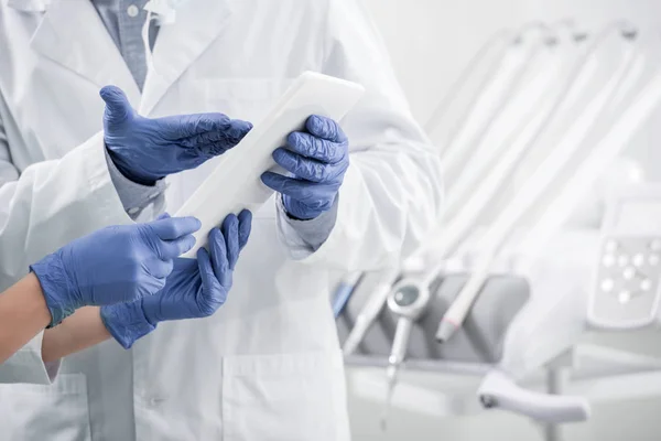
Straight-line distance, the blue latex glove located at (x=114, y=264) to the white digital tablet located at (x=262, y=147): 0.19 m.
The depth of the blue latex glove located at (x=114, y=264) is 1.31 m.
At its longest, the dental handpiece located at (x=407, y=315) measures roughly 0.23 m.
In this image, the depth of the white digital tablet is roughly 1.34 m.
